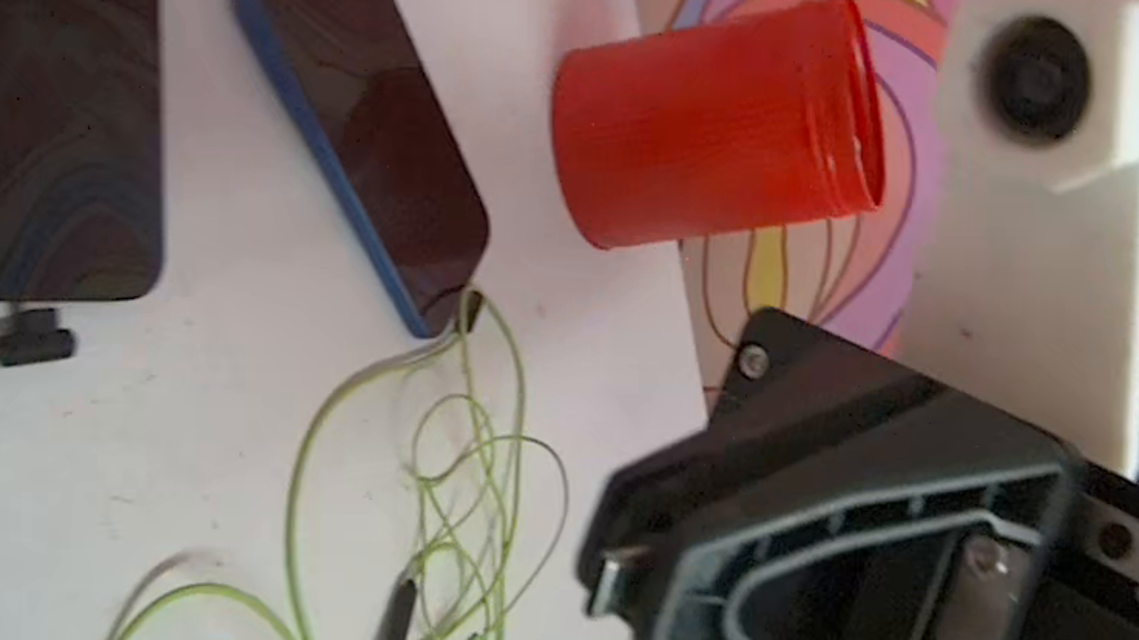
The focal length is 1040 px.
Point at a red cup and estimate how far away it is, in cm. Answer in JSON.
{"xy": [709, 133], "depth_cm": 50.2}
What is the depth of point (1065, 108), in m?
0.180
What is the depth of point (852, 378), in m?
0.181
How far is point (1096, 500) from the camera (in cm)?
18.3
